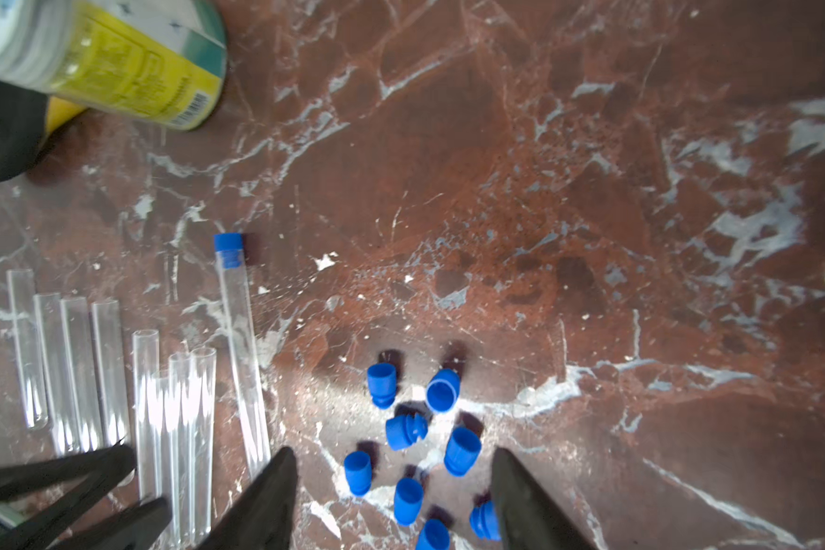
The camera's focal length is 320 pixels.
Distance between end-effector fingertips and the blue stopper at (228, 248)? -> 15.9 cm
